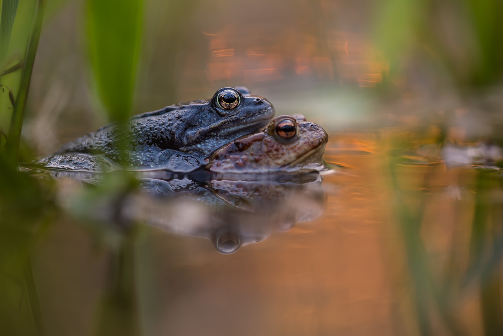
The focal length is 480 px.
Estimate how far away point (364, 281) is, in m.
0.08
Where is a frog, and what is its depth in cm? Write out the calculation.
Position in the image: (167, 135)
Opposite edges: (38, 163), (272, 107)
Apparent size = √((272 - 38)² + (163 - 107)²) = 241 px
Real size ≈ 7.2 cm
Depth = focal length · real size / apparent size = 480 · 7.2 / 241 = 14.3 cm
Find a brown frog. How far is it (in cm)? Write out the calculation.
Position in the image: (273, 148)
Opposite edges: (206, 165), (328, 137)
Apparent size = √((328 - 206)² + (165 - 137)²) = 125 px
Real size ≈ 3.6 cm
Depth = focal length · real size / apparent size = 480 · 3.6 / 125 = 13.8 cm
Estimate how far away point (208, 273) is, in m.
0.08
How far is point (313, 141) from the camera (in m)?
0.14
